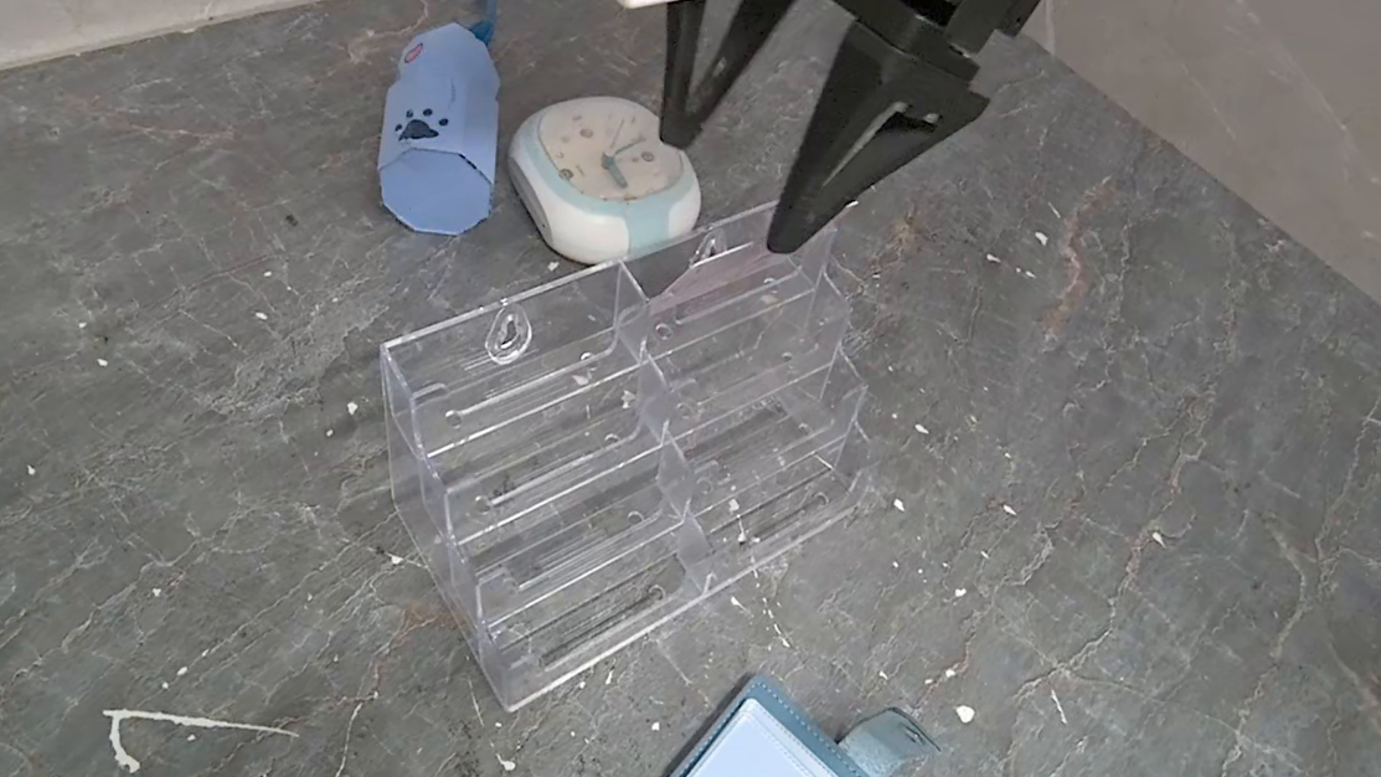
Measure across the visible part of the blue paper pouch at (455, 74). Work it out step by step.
True span ≈ 5.2 cm
Edge pixels: (397, 73), (498, 76)
Span in pixels = √((498 − 397)² + (76 − 73)²) = 101 px
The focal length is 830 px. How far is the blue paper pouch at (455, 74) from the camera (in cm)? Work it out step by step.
Distance = focal length × true span / span in pixels = 830 × 5.2 / 101 = 42.7 cm
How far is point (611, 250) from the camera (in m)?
0.443
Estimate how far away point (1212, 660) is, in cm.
38.9
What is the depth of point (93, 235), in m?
0.418
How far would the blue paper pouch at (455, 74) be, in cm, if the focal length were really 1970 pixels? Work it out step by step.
Distance = focal length × true span / span in pixels = 1970 × 5.2 / 101 = 101.4 cm
